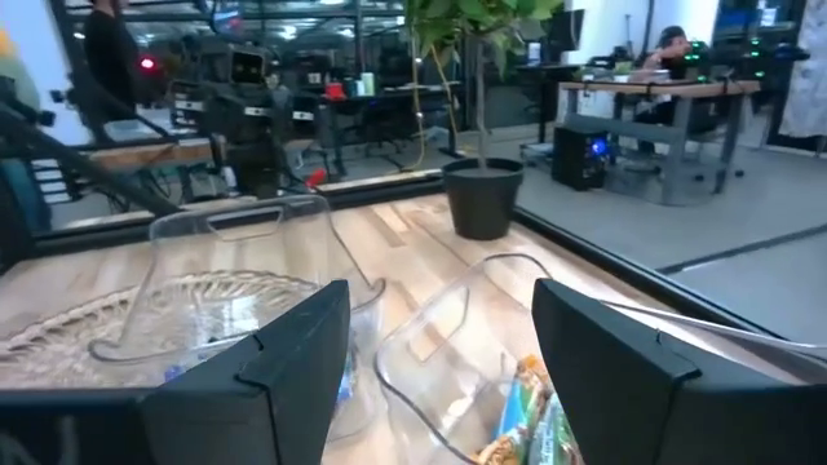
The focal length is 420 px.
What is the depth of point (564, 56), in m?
4.041
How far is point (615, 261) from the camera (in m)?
0.495
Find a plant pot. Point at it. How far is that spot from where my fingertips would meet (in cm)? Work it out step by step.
Where the fingertips would meet: at (452, 301), depth: about 10.9 cm
Plant pot: at (481, 191), depth: about 56.2 cm
Ahead = object depth - fingertip depth = 56.2 - 10.9 = 45.3 cm
Right of the fingertips: about 8.3 cm
Down from the fingertips: about -6.8 cm
Total distance = sqrt(ahead^2 + right^2 + down^2) = sqrt(45.3^2 + 8.3^2 + (-6.8)^2) = 46.6 cm
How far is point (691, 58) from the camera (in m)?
3.010
